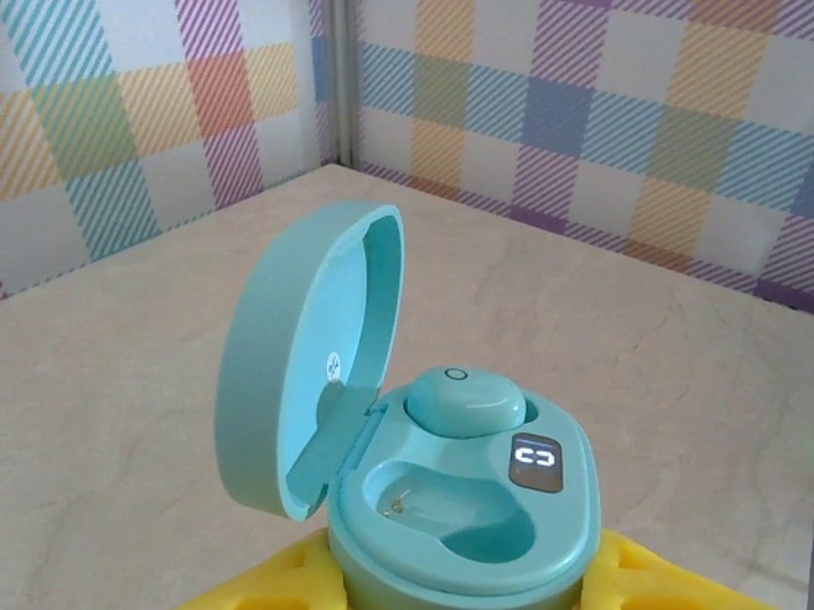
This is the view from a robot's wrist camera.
Please compare the lid and the tiny rounded pale-blue earbud and say which is nearer to the camera.
Answer: lid
depth from camera for the light-blue charging case
Give it in inches. Leave out the unit.
Answer: 3.2
Length of the tiny rounded pale-blue earbud (longest side)? Give it in inches. Leave out the unit.
Answer: 0.8
